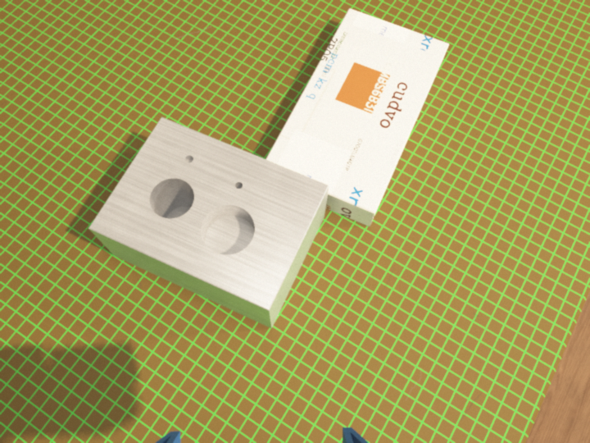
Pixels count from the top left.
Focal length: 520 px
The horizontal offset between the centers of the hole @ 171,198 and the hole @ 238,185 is 39 millimeters.
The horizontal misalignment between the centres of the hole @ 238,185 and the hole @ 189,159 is 35 millimeters.
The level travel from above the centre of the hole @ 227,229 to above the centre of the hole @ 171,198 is 39 millimeters.
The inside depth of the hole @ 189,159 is 5 millimeters.
